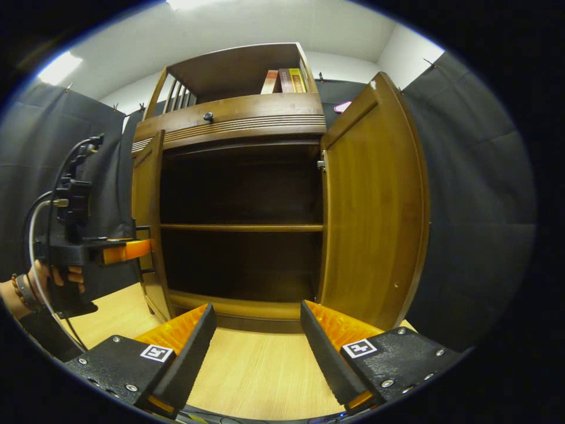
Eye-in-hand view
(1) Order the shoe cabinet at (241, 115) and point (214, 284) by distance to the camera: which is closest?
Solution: shoe cabinet at (241, 115)
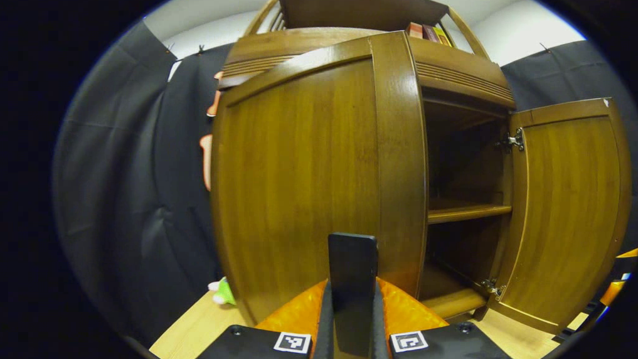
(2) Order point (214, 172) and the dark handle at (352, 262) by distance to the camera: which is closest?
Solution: dark handle at (352, 262)
